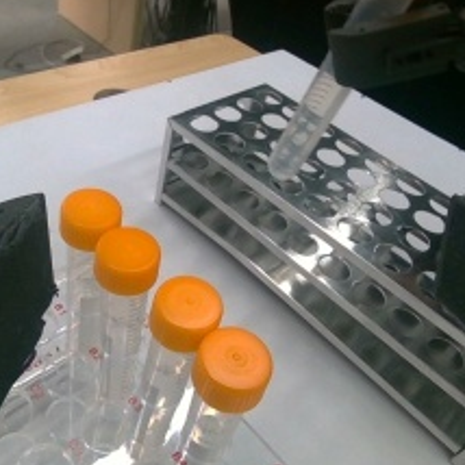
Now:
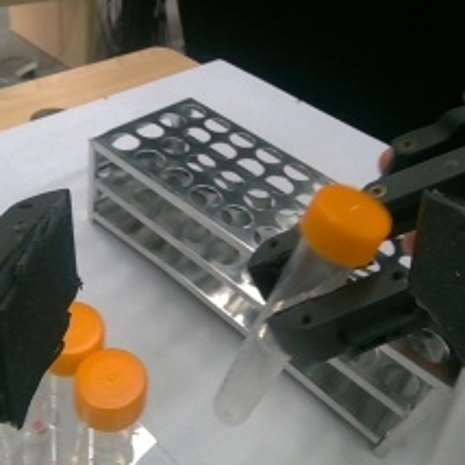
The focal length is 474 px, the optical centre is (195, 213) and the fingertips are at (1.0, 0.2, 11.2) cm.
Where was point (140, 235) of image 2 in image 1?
[207, 219]
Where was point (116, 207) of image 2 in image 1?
[187, 189]
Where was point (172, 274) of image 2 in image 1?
[242, 260]
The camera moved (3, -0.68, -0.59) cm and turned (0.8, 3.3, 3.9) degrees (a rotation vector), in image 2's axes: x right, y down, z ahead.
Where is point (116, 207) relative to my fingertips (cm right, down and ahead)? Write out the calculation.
Same point in image 1: (187, 189)
Lens distortion: small
Corrected for the turn = (187, 189) rotated by (-0.8, -3.3, -3.9) degrees = (158, 197)
Parallax in x = 158 - 116 = 42 px
Pixels from centre = 158 - 195 = -37 px
Depth = (focal length · move right - pixels from centre · move ahead) / parallax = (474 · 3 - (-37) · (-0.59)) / 42 = (1422 - 21.83) / 42 = 1400.17 / 42 = 33.3 cm
Right of the camera = (x - centre x) · depth / focal length = (116 - 195) · 33.3 / 474 = -5.5 cm
Down from the camera = (y - centre y) · depth / focal length = (207 - 213) · 33.3 / 474 = -0.4 cm
From the fingertips = (right, down, depth) - fingertips = (-5.5, -0.4, 33.3) - (1.0, 0.2, 11.2) = (-6.5, -0.6, 22.1) cm
Between the fingers? no
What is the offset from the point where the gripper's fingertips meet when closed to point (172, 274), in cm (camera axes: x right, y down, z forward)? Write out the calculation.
Same point in image 1: (242, 260)
Lens distortion: small
Corrected for the turn = (242, 260) rotated by (-0.8, -3.3, -3.9) degrees = (218, 264)
Parallax in x = 218 - 172 = 46 px
Pixels from centre = 218 - 195 = 23 px
Depth = (focal length · move right - pixels from centre · move ahead) / parallax = (474 · 3 - 23 · (-0.59)) / 46 = (1422 - (-13.57)) / 46 = 1435.57 / 46 = 31.2 cm
Right of the camera = (x - centre x) · depth / focal length = (172 - 195) · 31.2 / 474 = -1.5 cm
Down from the camera = (y - centre y) · depth / focal length = (274 - 213) · 31.2 / 474 = 4.0 cm
From the fingertips = (right, down, depth) - fingertips = (-1.5, 4.0, 31.2) - (1.0, 0.2, 11.2) = (-2.5, 3.8, 20.0) cm
Between the fingers? no
